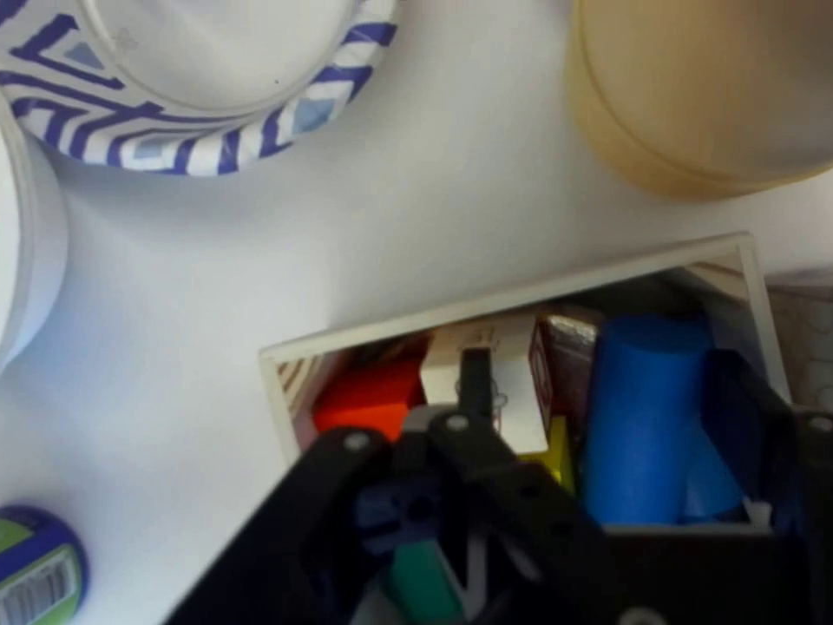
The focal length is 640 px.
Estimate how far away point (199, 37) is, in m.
0.22
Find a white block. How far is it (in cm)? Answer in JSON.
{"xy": [519, 373], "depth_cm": 16.7}
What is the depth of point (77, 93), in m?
0.20
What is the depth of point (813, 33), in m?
0.09
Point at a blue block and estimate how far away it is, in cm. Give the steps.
Position in the image: (646, 417)
Edge pixels: (588, 412), (699, 428)
Apparent size = sqrt((699 - 588)^2 + (428 - 412)^2) = 112 px
Actual size: about 3.0 cm
Depth = focal length * actual size / apparent size = 640 * 3.0 / 112 = 17.1 cm
